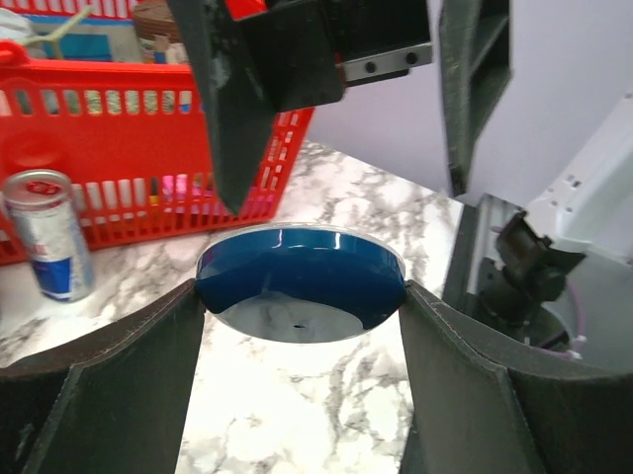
Prompt: What's the camera depth reading for the point at (73, 118)?
(A) 13.1 in
(B) 9.3 in
Response: A

Prompt: depth from camera for the point at (354, 206)
(A) 12.0 in
(B) 25.6 in
(C) 54.6 in
(D) 116.5 in
Response: B

Prompt: Guess how far the point at (365, 268) is from the lens.
(A) 15.6 in
(B) 4.4 in
(C) 8.3 in
(D) 2.4 in
Response: B

Prompt: Is the separation between the point at (290, 323) and the camera under 2 in?
(A) No
(B) Yes
Response: A

Prompt: Which is nearest the camera out of the point at (587, 305) and the point at (572, 375)?
(A) the point at (587, 305)
(B) the point at (572, 375)
Response: B

Prompt: What's the distance between the point at (354, 206) and the point at (365, 268)?
(A) 160.1 in
(B) 81.9 in
(C) 41.9 in
(D) 21.4 in
Response: D

